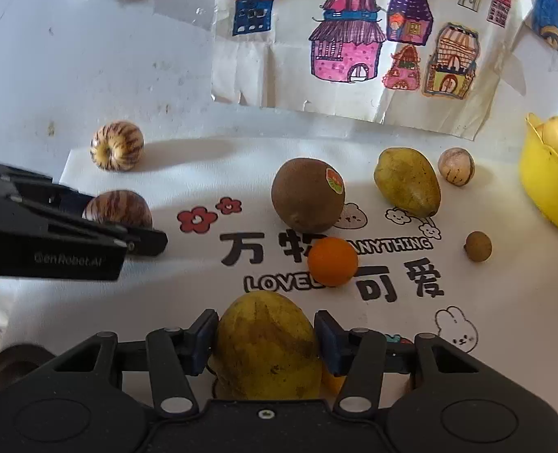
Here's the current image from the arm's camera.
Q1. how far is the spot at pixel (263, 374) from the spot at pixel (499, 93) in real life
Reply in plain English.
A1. Best guess: 46.5 cm.

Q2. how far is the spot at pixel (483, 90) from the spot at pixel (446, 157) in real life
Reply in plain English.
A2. Best guess: 13.0 cm.

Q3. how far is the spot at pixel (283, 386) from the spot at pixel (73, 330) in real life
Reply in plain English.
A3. Best guess: 14.6 cm.

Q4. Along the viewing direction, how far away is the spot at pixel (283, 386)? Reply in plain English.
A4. The depth is 10.4 cm.

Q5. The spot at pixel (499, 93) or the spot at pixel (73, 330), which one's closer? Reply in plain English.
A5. Pretty sure it's the spot at pixel (73, 330).

